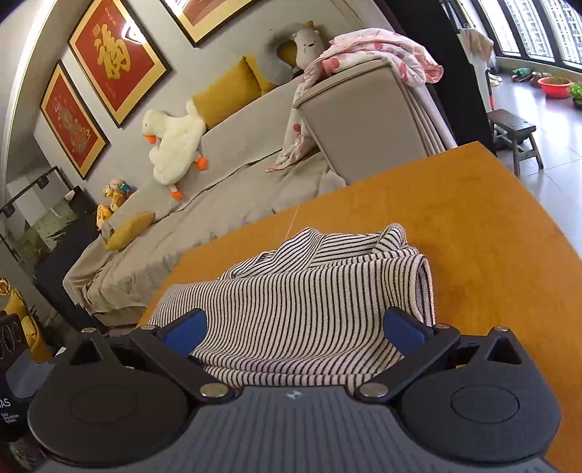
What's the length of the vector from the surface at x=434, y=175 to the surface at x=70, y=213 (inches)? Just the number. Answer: 119.8
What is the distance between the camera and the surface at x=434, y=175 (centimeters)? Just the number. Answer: 26.2
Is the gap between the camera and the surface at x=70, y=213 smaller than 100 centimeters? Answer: no
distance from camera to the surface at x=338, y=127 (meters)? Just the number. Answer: 0.551
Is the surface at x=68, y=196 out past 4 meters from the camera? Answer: no
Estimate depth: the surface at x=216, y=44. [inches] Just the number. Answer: 45.4
